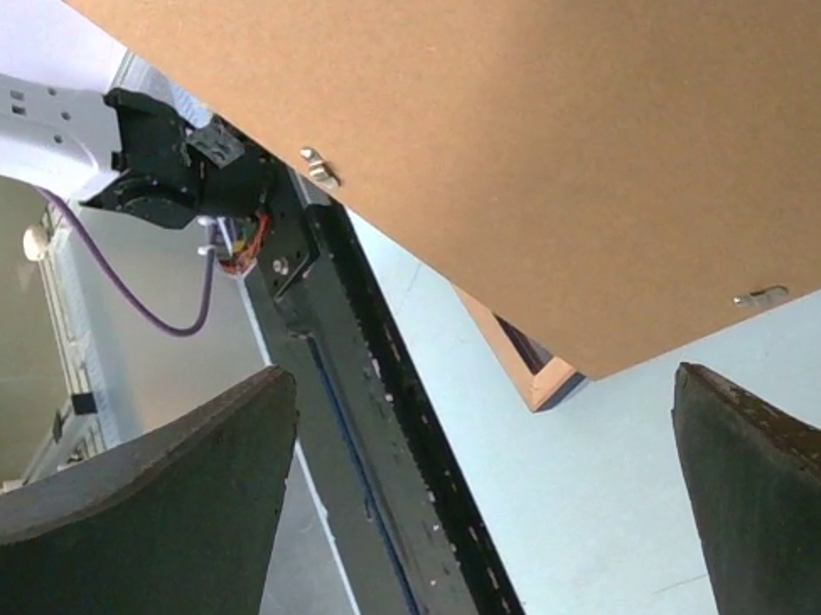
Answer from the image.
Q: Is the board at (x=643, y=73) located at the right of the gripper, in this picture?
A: Yes
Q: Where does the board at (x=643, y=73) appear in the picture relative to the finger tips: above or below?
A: Above
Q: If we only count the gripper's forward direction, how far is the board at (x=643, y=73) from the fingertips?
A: 5.4 inches
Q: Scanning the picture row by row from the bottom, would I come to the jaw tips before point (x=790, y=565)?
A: No
